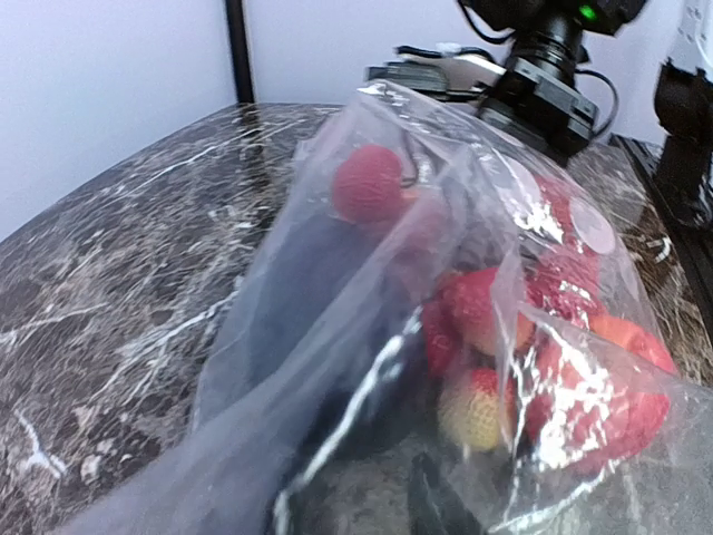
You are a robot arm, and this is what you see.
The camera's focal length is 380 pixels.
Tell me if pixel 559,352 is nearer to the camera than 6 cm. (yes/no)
No.
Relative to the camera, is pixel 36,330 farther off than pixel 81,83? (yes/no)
No.
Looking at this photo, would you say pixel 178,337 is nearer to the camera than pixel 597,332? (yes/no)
No.
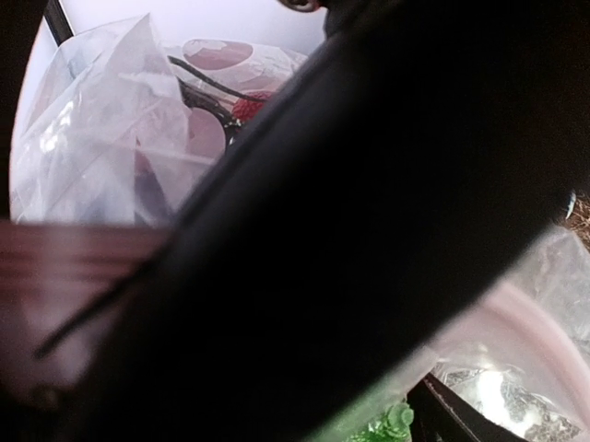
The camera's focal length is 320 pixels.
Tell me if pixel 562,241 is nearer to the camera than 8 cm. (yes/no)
No.
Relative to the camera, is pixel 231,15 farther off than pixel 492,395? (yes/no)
Yes.
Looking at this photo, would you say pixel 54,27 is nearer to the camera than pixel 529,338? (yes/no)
No.
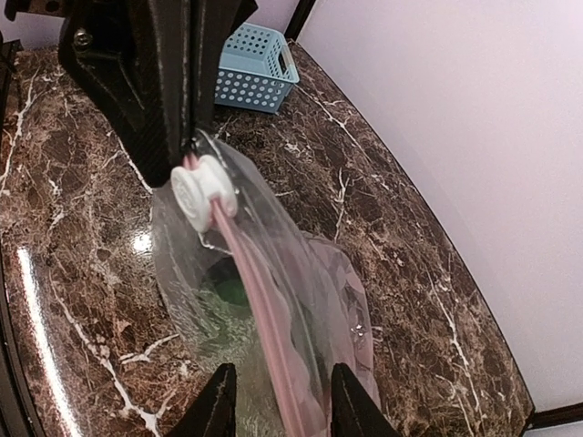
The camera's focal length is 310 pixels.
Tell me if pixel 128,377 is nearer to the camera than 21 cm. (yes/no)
No.
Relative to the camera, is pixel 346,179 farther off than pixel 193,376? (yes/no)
Yes.
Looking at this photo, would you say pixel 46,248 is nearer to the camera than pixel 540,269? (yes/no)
Yes.
